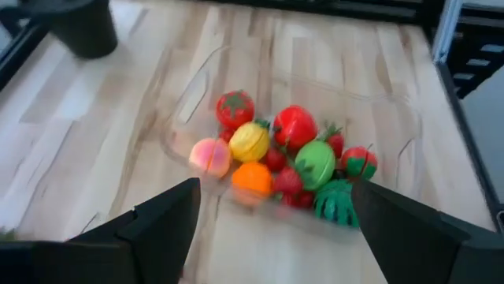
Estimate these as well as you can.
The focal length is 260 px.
Q1. In the camera's view, should the gripper head right or left to get from the produce at [235, 102] to the small red strawberry at [333, 138]?
A1. Right

Q2. If a laser dot intended for the small red strawberry at [333, 138] fell on the produce at [235, 102], would the dot be off to the left or right of where it should be?
A2. Left

